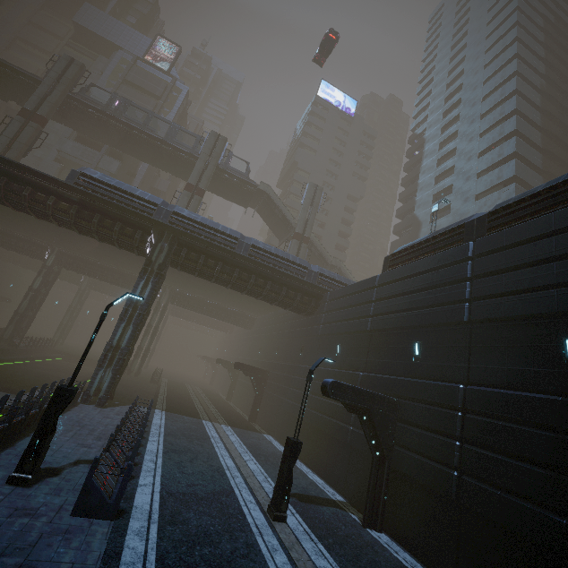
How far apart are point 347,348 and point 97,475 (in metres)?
13.9

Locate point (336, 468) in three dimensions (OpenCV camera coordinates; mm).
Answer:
(2743, 9690, 15138)

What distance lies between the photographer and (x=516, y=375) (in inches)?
357

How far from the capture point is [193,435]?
1696 centimetres

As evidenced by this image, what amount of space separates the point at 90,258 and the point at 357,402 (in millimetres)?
37422

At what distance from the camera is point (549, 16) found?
129ft

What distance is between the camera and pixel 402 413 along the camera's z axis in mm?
12258

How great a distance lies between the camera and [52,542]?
597cm

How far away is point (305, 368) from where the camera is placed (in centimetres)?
2208

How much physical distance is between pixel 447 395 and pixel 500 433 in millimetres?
2069

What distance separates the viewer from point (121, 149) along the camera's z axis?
121ft

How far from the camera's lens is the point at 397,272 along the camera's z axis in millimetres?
16009

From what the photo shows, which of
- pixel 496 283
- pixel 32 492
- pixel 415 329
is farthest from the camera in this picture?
pixel 415 329

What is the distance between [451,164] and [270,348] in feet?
107

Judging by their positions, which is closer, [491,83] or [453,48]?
[491,83]

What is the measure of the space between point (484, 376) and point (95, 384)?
1996 cm

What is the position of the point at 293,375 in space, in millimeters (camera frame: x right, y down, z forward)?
(762, 7678, 24013)

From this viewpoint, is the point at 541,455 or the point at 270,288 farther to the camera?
the point at 270,288

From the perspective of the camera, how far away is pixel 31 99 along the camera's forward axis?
2846cm

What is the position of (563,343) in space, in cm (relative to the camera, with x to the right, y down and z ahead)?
(790, 169, 816)

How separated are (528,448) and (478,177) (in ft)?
109

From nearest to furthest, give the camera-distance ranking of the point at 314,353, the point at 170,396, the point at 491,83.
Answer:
the point at 314,353, the point at 170,396, the point at 491,83

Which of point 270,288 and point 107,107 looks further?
point 107,107
